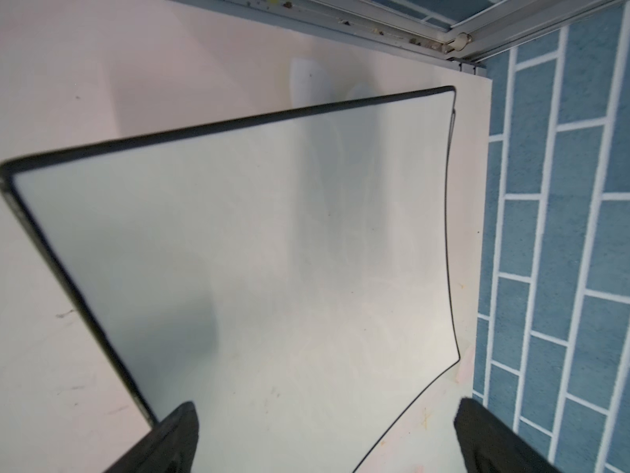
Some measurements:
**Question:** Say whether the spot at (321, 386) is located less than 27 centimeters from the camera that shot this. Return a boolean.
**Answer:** true

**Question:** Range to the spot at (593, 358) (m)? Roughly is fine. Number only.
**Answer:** 0.26

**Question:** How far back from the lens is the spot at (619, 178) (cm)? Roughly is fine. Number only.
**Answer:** 23

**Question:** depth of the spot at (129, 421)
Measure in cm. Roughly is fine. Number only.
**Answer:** 12

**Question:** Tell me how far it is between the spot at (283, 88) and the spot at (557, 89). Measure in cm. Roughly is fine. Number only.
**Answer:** 28

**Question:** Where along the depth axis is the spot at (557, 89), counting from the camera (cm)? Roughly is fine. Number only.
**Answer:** 26

